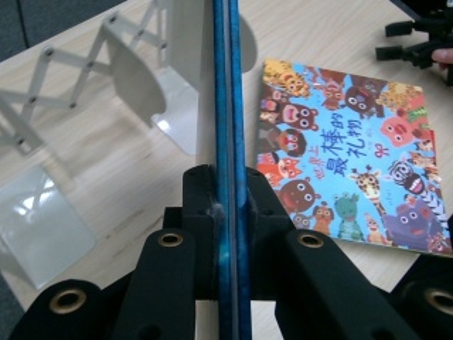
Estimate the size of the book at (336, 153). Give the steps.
Physical size ≈ 25.7 cm
Edge pixels: (257, 140), (437, 170)
Size in pixels = √((437 - 257)² + (170 - 140)²) = 182 px
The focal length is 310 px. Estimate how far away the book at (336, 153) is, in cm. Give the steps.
Depth = focal length · physical size / size in pixels = 310 · 25.7 / 182 = 43.8 cm
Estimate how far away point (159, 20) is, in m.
0.38
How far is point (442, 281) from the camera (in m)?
0.45
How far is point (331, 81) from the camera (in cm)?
47.4
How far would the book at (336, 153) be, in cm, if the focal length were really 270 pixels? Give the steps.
Depth = focal length · physical size / size in pixels = 270 · 25.7 / 182 = 38.1 cm
